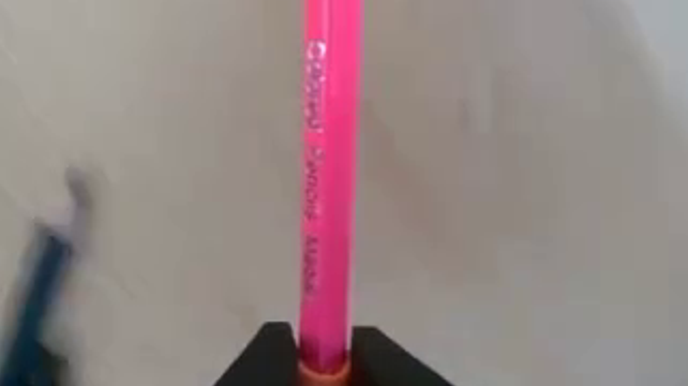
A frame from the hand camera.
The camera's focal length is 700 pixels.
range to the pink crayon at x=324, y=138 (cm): 9
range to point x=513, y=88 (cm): 14
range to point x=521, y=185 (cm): 15
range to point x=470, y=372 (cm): 15
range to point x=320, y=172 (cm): 9
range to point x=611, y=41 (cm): 14
